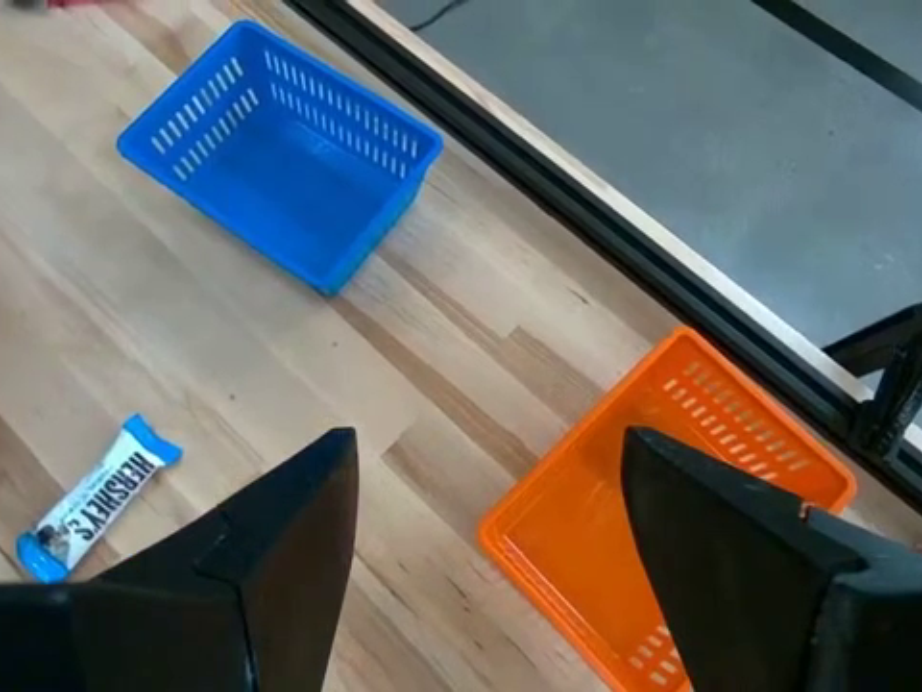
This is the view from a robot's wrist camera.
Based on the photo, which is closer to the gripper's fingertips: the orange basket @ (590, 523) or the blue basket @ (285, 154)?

the orange basket

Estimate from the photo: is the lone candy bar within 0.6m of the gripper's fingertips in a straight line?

yes

